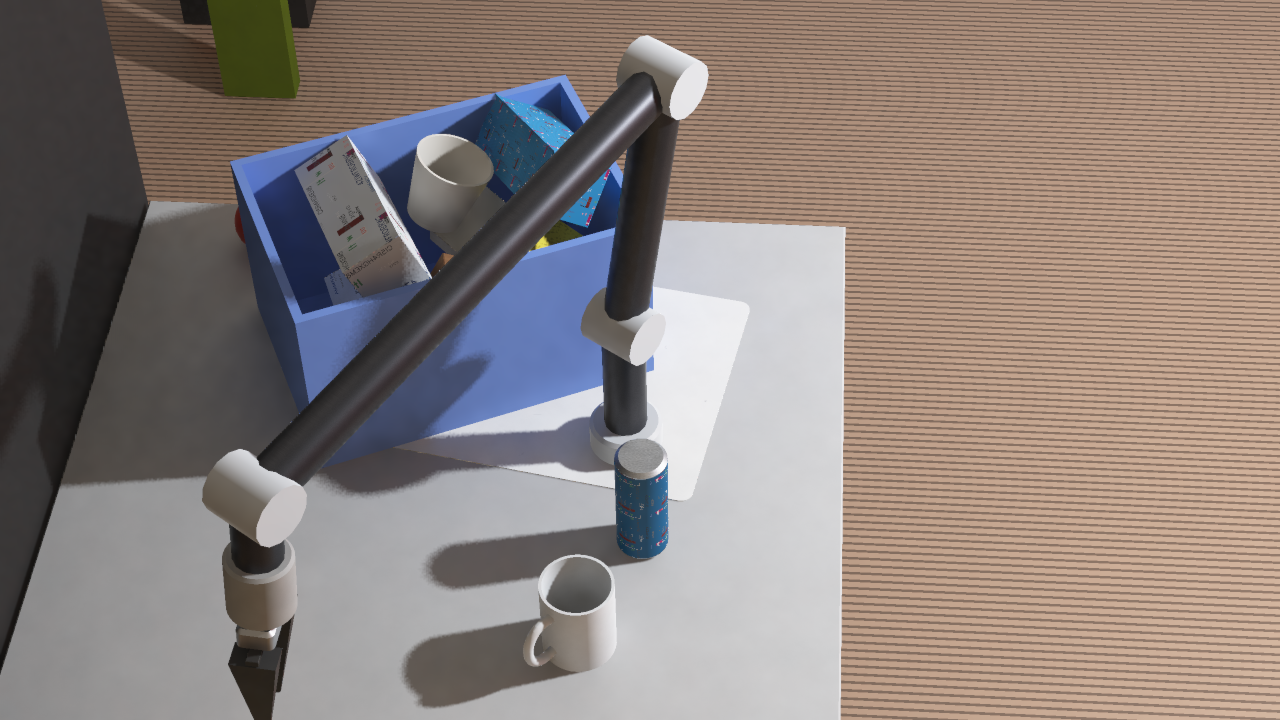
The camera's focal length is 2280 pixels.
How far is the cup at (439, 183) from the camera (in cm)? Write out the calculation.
Real size ≈ 10.5 cm
Edges: (414, 220), (468, 141)
Size in the image = √((468 - 414)² + (220 - 141)²) = 96 px
Depth = focal length × real size / size in the image = 2280 × 10.5 / 96 = 249.4 cm
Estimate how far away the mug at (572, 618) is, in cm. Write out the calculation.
Real size ≈ 11.2 cm
Edges: (566, 669), (581, 555)
Size in the image = √((581 - 566)² + (669 - 555)²) = 115 px
Depth = focal length × real size / size in the image = 2280 × 11.2 / 115 = 222.1 cm
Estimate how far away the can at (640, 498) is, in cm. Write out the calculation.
Real size ≈ 5.2 cm
Edges: (615, 498), (667, 498)
Size in the image = 667 - 615 = 52 px
Depth = focal length × real size / size in the image = 2280 × 5.2 / 52 = 228.0 cm
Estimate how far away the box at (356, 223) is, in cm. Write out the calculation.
Real size ≈ 7.7 cm
Edges: (327, 239), (393, 204)
Size in the image = √((393 - 327)² + (239 - 204)²) = 75 px
Depth = focal length × real size / size in the image = 2280 × 7.7 / 75 = 234.1 cm
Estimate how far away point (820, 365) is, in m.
2.508
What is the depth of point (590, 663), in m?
2.223
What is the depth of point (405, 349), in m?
1.956
